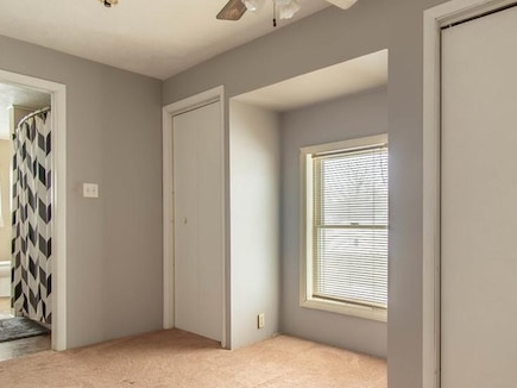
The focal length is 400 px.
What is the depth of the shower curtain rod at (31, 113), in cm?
420.1
